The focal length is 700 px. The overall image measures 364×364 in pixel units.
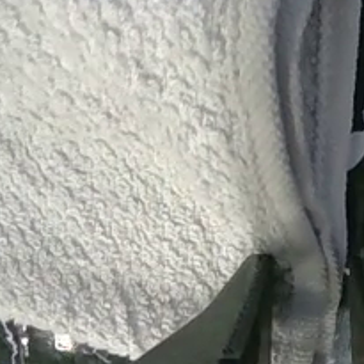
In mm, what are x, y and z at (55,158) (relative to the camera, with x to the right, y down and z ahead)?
(-26, -5, 156)

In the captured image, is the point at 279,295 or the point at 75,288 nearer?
the point at 279,295

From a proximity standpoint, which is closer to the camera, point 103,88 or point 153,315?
point 103,88

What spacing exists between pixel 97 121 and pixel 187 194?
0.023m

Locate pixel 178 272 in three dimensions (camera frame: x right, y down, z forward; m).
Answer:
(0.000, 0.020, 0.156)

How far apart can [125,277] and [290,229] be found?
0.046 m

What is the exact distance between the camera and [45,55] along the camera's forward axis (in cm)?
14.0

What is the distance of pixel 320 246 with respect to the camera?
13.7cm

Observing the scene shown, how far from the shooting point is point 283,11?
0.367 ft

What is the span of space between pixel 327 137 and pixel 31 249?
79 millimetres

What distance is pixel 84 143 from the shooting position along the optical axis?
0.489 feet

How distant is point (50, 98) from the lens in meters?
0.146

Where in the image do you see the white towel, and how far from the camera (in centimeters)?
(11, 52), 14.3 centimeters

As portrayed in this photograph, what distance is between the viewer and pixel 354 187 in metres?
0.143

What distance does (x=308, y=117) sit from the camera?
126 millimetres

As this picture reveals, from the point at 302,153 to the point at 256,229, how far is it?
0.022 meters

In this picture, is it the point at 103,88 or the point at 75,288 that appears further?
the point at 75,288

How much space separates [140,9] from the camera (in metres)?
0.125
